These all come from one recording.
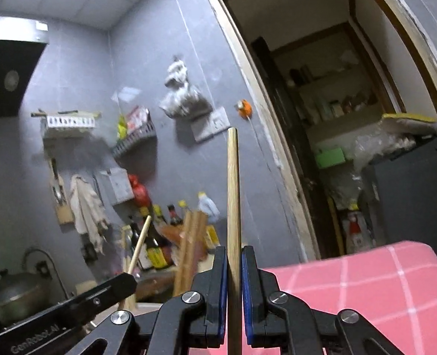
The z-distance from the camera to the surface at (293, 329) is 5.8 cm.
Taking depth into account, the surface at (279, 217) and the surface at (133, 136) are 74.2 cm apart.
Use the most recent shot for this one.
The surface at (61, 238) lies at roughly 75.8 cm from the camera.
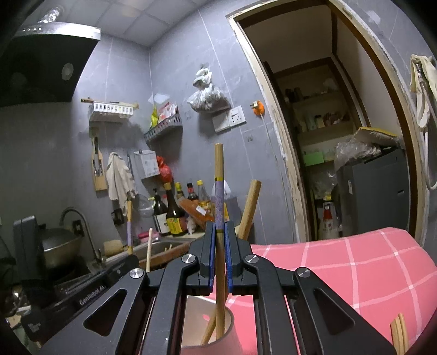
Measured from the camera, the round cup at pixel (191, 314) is 13.9 cm away.
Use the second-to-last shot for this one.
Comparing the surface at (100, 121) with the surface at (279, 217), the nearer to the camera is the surface at (279, 217).
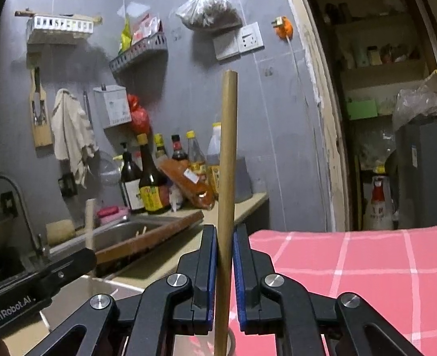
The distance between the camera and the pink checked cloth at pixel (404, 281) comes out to 22.3 cm.
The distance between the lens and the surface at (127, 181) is 85.0 cm.
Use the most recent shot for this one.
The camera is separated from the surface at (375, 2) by 130.0 cm.
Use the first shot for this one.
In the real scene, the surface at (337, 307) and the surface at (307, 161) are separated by 132.8 cm, point to point.
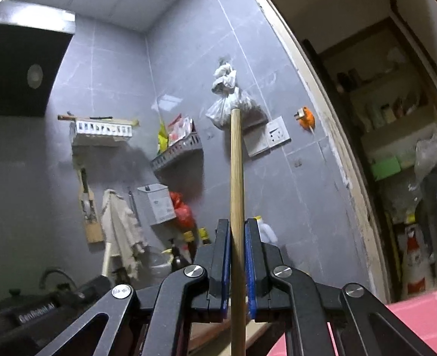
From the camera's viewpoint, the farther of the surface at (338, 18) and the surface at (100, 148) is the surface at (338, 18).
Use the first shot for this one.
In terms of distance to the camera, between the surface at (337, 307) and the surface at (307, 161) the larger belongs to the surface at (307, 161).
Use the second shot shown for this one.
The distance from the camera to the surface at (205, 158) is 90.0 cm.
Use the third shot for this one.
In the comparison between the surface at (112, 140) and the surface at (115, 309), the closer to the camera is the surface at (115, 309).
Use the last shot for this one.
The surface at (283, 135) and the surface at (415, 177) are 141.0 cm apart.
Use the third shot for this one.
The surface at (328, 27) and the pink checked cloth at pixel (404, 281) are 199.3 cm apart.
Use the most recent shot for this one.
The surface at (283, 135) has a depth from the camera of 76.4 cm.
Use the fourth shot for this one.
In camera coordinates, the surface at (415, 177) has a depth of 132.2 cm.
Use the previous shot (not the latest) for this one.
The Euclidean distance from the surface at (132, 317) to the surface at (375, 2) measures 226.1 cm.
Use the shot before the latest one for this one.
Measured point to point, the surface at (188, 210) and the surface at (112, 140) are 43.7 cm apart.
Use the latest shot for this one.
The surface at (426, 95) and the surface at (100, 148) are 226.1 cm apart.
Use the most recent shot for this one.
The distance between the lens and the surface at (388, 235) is 118.3 cm.
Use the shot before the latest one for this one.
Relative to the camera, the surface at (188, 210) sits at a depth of 79.6 cm.
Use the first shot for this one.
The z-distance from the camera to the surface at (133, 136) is 102.5 cm.
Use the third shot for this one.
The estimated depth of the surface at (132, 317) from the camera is 6.7 cm.
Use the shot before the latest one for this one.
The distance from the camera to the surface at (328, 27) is 156.9 cm.
